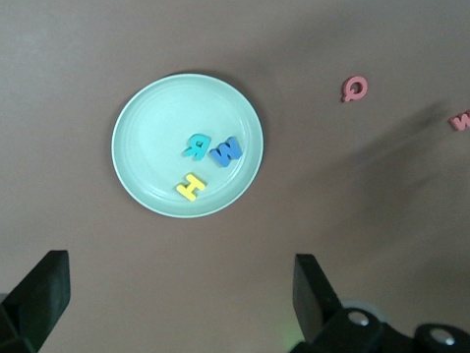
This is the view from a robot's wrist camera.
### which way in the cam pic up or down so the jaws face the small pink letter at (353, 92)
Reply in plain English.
The gripper should go up.

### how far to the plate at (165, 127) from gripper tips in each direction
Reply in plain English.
5cm to the left, 3cm up and 35cm forward in the hand's frame.

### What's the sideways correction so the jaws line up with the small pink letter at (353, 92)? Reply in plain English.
About 21cm to the right.

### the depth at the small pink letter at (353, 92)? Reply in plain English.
53cm or so.

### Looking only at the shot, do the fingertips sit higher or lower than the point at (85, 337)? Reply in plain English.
In the shot, the fingertips appear higher than the point at (85, 337).

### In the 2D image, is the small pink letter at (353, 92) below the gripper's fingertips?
No.

